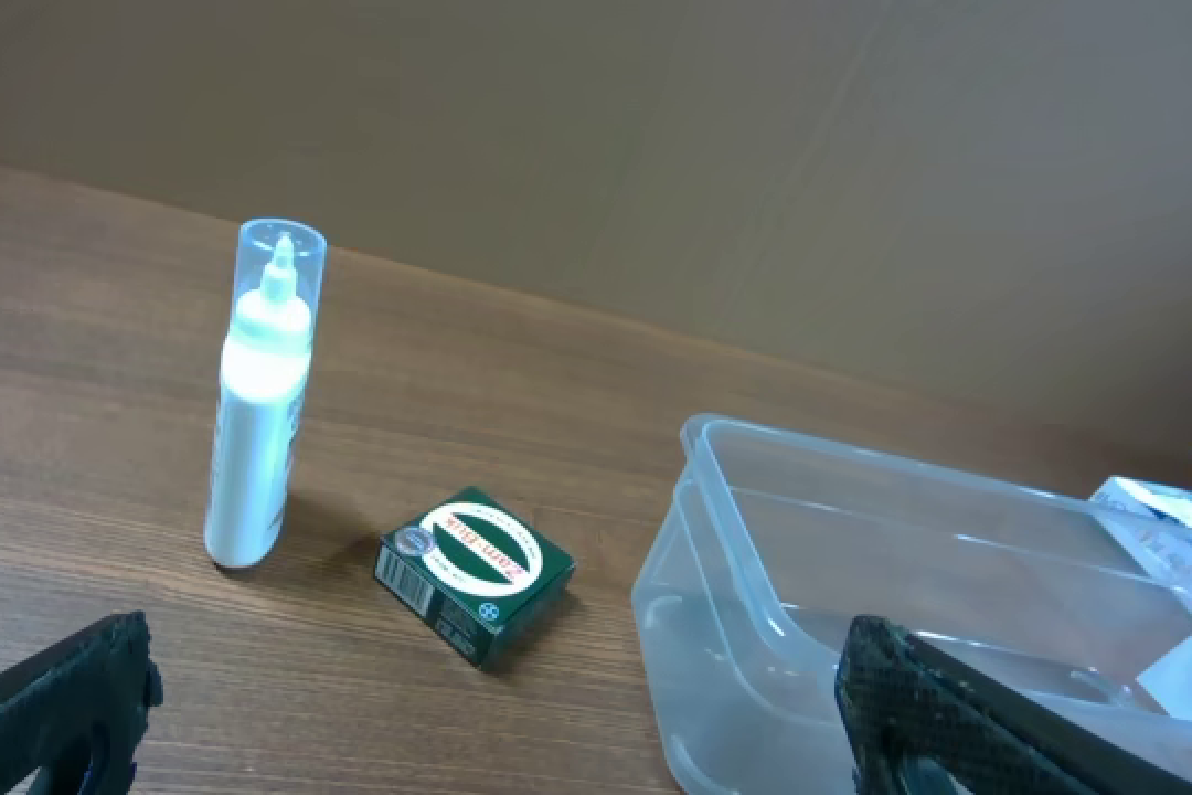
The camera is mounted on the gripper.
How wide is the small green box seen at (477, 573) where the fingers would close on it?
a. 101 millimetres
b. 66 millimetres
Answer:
b
